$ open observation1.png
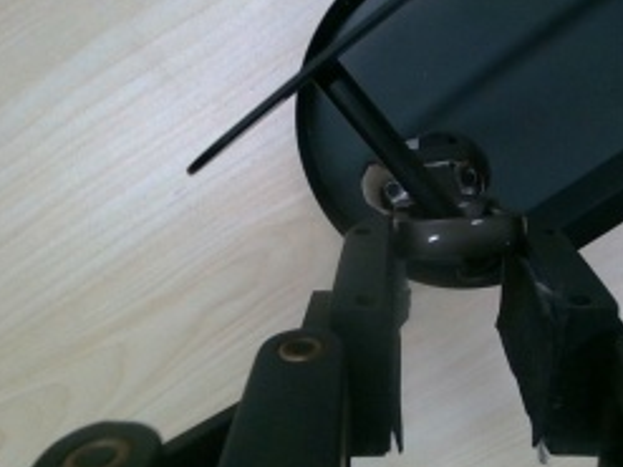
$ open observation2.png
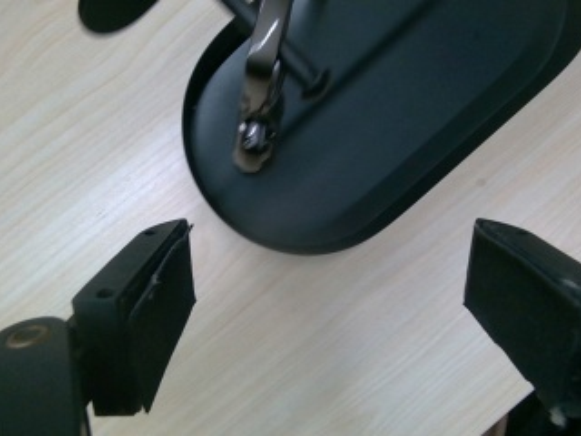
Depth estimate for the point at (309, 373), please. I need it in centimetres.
28 centimetres
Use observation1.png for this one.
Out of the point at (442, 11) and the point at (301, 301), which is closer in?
the point at (442, 11)
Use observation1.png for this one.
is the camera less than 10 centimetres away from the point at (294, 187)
no
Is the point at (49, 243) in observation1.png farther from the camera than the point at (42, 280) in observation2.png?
yes
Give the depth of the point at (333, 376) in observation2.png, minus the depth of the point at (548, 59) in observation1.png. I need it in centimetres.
4 centimetres
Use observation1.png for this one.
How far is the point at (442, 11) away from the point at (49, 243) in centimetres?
22 centimetres
